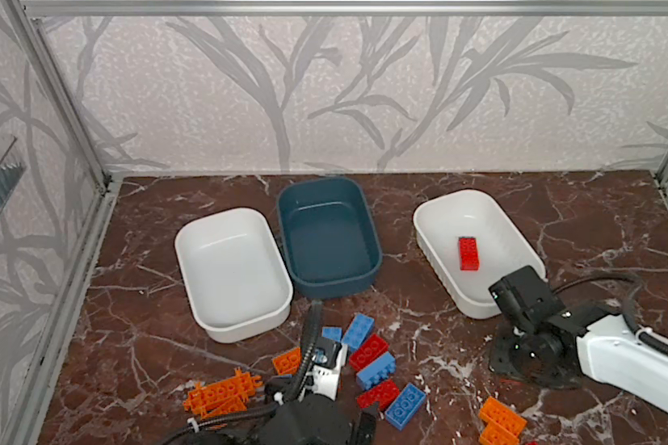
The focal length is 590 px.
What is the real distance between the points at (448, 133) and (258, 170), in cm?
40.5
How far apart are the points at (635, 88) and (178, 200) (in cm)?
91.1
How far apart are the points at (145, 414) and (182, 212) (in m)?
0.413
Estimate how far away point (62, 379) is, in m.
0.948
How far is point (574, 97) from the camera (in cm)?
113.8
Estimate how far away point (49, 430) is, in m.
0.902
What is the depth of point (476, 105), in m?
1.144
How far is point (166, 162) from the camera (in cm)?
125.1
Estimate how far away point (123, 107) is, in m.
1.142
